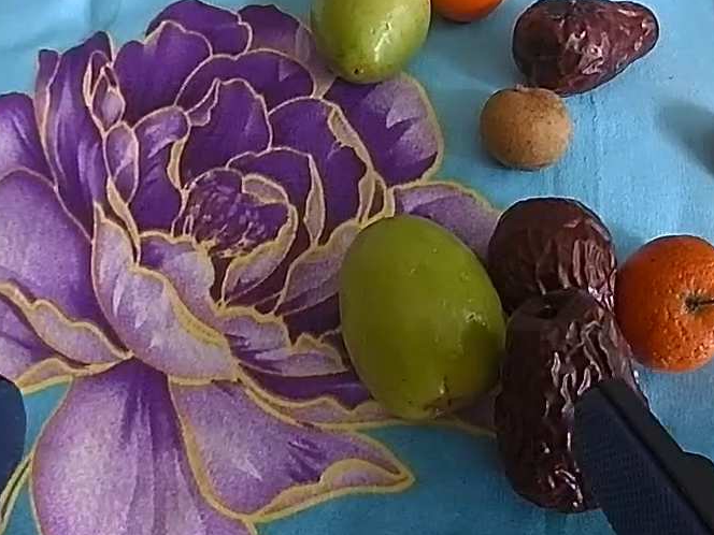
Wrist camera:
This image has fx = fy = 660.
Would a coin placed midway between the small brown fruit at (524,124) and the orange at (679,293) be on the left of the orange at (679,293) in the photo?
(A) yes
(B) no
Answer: A
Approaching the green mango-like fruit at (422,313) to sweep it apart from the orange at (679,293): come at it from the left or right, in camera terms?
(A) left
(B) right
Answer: B
